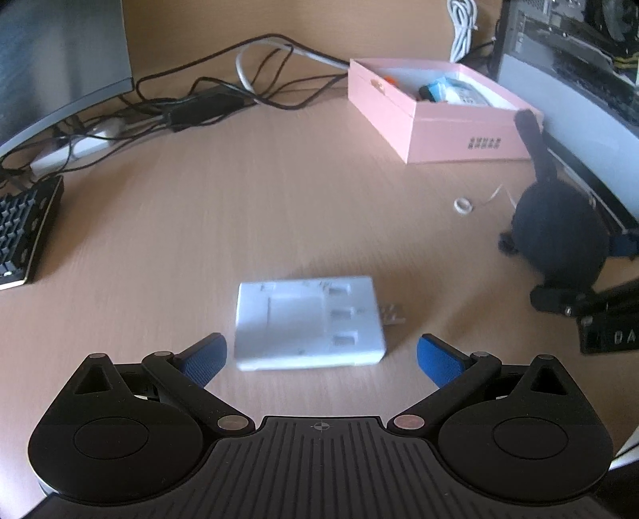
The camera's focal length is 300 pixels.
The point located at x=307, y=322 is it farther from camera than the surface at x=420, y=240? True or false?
False.
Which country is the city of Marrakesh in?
Morocco
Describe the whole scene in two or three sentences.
A black gripper with blue pads on its fingers is held over a light wood-coloured desk, with a small white device lying just beyond the fingers. Further back are a pink box, a tangle of black and white cables, and part of a screen and keyboard on the left. On the right there is a dark round object with a long upright part, next to what looks like a computer case.
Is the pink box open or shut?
The pink box is open at the top.
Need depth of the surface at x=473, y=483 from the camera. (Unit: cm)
3.9cm.
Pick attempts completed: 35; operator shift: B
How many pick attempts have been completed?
35 pick attempts have been completed.
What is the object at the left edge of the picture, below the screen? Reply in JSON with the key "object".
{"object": "black keyboard"}
